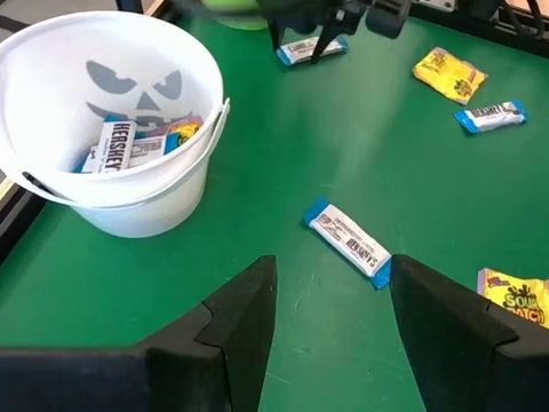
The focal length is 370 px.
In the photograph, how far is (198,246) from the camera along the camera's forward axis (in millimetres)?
319

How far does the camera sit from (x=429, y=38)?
48.7 cm

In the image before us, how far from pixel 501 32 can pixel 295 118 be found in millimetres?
339

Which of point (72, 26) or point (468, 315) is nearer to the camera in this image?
point (468, 315)

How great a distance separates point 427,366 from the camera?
80mm

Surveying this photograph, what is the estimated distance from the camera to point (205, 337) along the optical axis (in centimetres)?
6.1

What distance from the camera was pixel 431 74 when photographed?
1.452ft

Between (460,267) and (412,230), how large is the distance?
5.4 centimetres

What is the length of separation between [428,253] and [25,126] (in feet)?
1.100

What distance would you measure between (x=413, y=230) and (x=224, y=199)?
0.586 ft

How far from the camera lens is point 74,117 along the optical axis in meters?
0.318

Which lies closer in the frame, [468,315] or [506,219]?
[468,315]

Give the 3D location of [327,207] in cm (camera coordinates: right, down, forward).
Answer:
(4.9, 0.2, 33.7)

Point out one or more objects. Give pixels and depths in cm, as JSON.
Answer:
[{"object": "white-and-blue packet", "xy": [350, 243], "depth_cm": 32.1}, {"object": "white bucket", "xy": [132, 195], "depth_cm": 23.3}]

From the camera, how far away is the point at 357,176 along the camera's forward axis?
0.367m

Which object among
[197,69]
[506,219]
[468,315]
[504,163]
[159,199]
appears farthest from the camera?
[504,163]

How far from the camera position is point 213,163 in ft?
1.187

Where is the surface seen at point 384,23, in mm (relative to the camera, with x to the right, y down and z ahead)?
(94, -155, 307)
